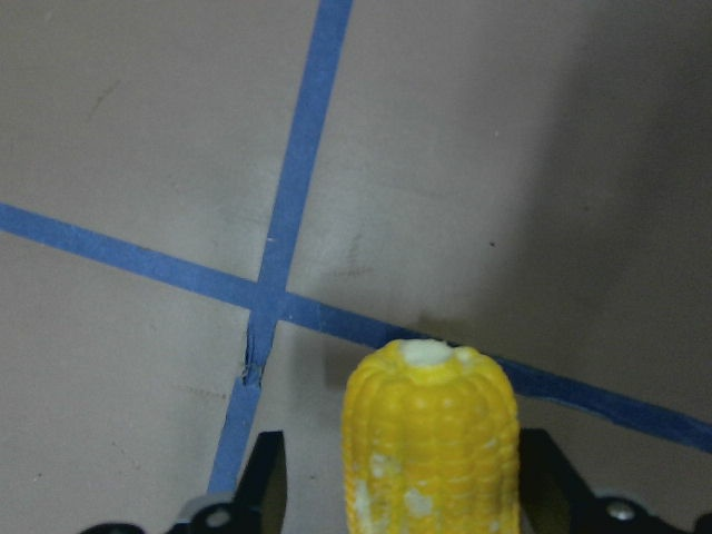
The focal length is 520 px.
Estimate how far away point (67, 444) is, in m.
0.193
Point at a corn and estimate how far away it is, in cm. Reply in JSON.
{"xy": [431, 427], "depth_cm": 12.9}
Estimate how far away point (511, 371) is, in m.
0.166
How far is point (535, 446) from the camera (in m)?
0.138
